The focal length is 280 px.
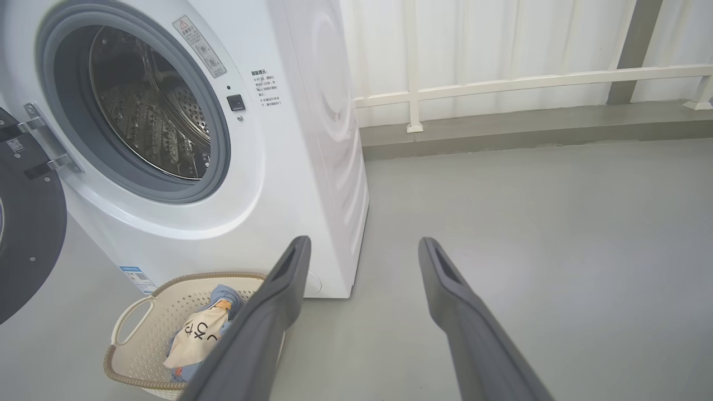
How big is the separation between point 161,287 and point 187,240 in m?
0.122

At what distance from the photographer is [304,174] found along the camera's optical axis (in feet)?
1.444

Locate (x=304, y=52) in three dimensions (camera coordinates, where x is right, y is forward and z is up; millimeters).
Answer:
(-75, 408, 254)

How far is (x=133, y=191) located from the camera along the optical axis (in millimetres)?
541

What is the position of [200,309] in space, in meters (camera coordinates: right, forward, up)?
(-0.337, 0.593, -0.191)

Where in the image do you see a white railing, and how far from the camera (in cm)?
(501, 83), 112.8 cm

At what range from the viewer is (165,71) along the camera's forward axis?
2.377 ft

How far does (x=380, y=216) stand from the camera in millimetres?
909

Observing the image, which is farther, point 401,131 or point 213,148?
point 401,131

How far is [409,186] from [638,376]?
2.534 feet

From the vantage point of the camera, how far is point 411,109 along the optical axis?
1.231 metres

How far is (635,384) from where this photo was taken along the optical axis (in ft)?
1.371

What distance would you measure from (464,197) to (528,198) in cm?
19.1

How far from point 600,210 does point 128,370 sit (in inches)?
46.77

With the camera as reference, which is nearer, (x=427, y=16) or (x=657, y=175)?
(x=657, y=175)

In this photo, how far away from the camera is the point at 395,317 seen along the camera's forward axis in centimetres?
60.2

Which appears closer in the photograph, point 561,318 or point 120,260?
point 561,318

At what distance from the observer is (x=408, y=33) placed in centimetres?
106.5
